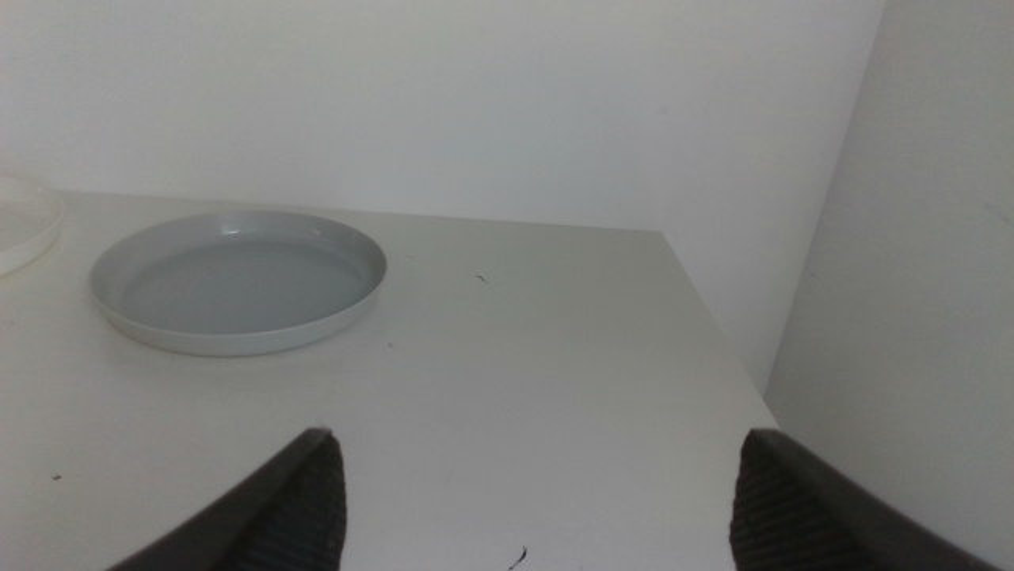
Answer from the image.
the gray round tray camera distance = 499 mm
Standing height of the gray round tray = 20 mm
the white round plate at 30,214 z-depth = 561 mm
